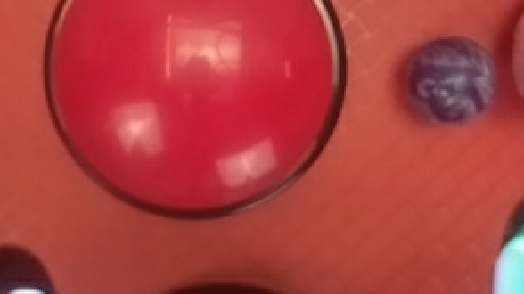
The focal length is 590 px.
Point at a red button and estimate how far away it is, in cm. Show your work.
Pixel: (196, 56)
Edges: (49, 68), (343, 68)
Apparent size = 343 - 49 = 294 px
Actual size ≈ 7.6 cm
Distance = focal length × actual size / apparent size = 590 × 7.6 / 294 = 15.3 cm
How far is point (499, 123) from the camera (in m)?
0.192
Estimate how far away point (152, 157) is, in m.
0.144
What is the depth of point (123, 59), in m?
0.140
